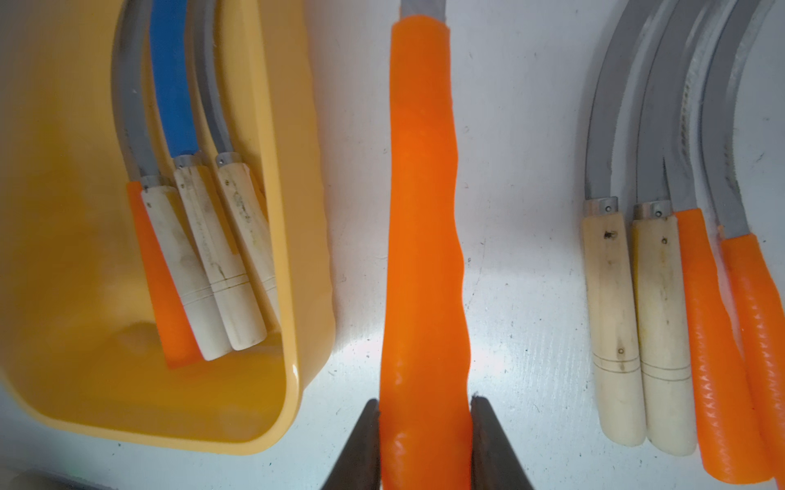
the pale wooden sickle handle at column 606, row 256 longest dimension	11.9 cm
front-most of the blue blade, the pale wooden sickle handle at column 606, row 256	the pale wooden sickle handle
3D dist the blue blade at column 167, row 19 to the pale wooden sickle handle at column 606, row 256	29.9 cm
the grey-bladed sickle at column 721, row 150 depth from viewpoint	13.8 cm
